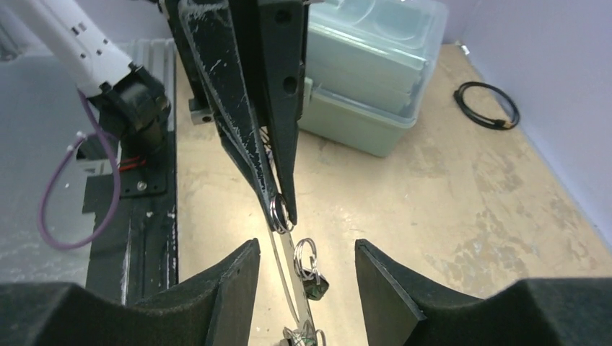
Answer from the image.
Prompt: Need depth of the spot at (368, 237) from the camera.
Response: The spot at (368, 237) sits about 497mm away.

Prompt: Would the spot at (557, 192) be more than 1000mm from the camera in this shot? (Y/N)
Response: N

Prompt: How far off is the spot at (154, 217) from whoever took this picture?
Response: The camera is 468mm from the spot at (154, 217).

